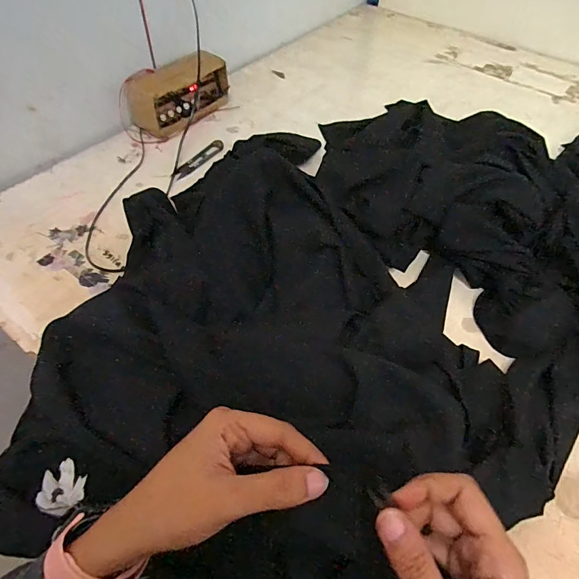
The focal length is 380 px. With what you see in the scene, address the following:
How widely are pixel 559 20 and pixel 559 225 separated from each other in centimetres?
80.1

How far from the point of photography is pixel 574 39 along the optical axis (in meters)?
0.954

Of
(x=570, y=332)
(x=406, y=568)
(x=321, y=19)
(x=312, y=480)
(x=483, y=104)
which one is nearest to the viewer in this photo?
(x=406, y=568)

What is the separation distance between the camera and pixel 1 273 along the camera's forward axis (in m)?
0.499

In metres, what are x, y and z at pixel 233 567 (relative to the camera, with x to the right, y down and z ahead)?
(-0.054, 0.269, 0.371)

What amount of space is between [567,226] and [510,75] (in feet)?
1.817

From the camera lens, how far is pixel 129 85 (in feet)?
2.130

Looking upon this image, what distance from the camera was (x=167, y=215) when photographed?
48.7cm

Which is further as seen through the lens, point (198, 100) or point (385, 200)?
point (198, 100)

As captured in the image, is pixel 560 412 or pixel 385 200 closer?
pixel 560 412

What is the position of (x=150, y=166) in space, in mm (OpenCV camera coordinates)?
(-227, -202, 629)

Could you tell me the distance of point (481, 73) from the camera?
0.863m

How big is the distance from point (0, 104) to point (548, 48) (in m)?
1.215

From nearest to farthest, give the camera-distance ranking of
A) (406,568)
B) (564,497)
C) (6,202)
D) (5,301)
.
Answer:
(406,568) → (564,497) → (5,301) → (6,202)

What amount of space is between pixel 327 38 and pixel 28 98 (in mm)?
739

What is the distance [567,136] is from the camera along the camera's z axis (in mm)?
716

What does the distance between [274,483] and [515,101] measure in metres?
0.900

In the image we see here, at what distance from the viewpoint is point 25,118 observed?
1.831 ft

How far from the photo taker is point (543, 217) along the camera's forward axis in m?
0.505

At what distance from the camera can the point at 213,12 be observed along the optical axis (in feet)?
2.358

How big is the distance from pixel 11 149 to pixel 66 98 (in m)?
0.113

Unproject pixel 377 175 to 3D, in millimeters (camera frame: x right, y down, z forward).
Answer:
(120, -155, 522)

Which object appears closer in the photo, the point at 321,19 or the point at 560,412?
the point at 560,412
